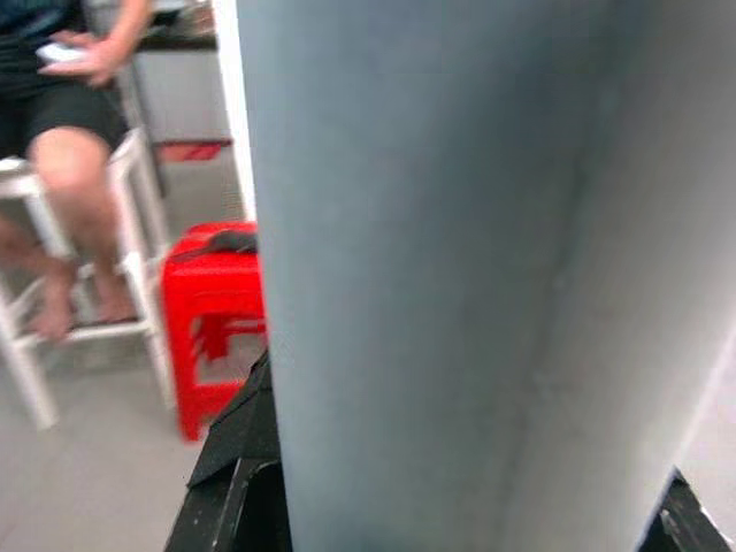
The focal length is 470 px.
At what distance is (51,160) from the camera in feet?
2.787

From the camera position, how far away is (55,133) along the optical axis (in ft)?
2.861

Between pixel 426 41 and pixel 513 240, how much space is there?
20mm

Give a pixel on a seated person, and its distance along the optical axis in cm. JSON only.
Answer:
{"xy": [70, 139], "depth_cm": 87.5}

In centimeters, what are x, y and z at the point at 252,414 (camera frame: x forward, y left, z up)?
(7.0, 1.8, -2.1)

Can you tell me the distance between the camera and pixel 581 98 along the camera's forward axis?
0.135 feet

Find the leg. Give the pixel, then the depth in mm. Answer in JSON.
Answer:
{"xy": [436, 265], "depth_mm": 46}

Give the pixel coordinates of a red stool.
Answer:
(217,312)

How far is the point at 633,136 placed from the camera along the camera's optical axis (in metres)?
0.042

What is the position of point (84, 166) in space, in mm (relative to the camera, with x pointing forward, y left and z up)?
(869, 540, 201)

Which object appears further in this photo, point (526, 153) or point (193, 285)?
point (193, 285)

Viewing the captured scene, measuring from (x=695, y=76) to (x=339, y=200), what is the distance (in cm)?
3.4

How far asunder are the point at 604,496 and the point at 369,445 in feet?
0.097

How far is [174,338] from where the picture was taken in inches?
39.42

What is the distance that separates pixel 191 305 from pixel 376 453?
0.995m

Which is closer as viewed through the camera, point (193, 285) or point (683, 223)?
point (683, 223)

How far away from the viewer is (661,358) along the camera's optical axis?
0.050 metres

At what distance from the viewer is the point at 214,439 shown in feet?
0.230

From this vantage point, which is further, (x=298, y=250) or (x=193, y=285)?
(x=193, y=285)

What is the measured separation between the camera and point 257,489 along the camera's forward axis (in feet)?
0.202
